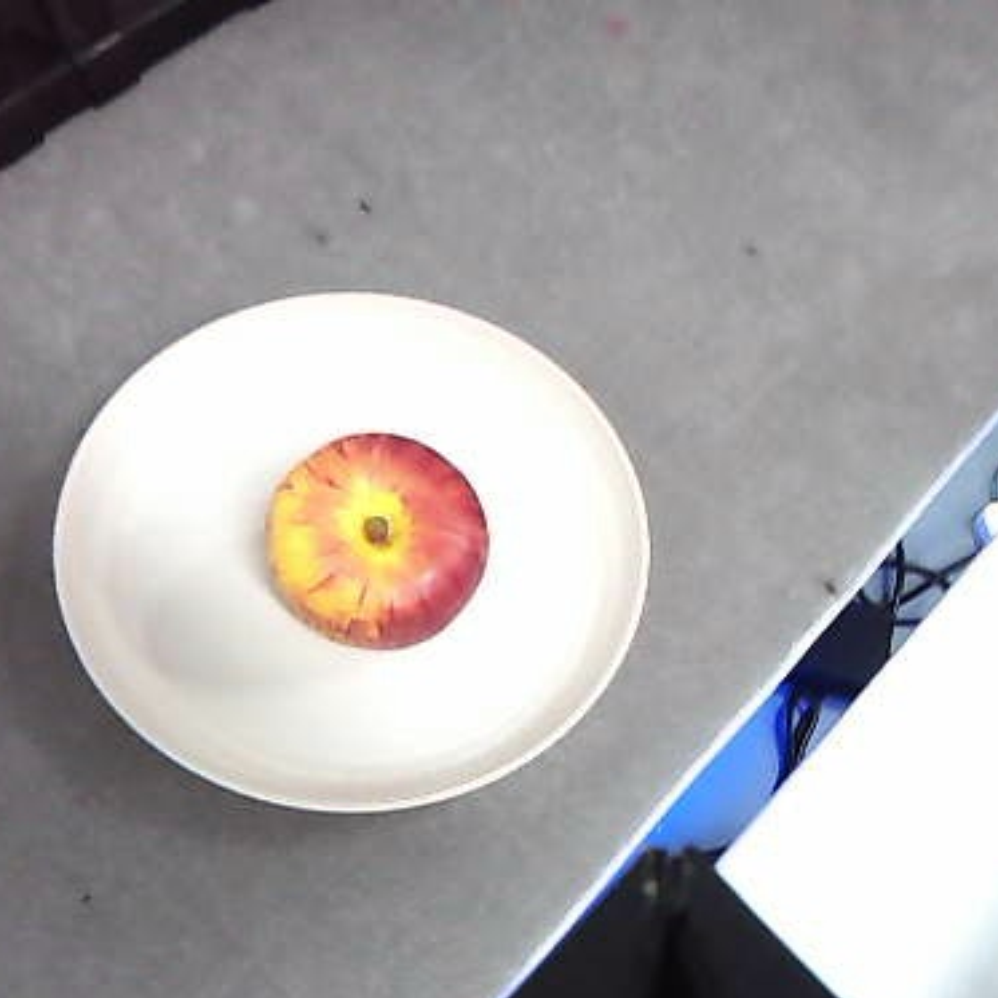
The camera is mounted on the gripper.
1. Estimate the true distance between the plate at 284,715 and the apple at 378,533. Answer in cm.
7.5 centimeters
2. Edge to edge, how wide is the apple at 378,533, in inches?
2.7 inches
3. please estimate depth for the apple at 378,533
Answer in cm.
38.9 centimeters
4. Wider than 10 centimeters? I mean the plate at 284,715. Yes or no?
yes
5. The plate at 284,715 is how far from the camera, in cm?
41.4 centimeters
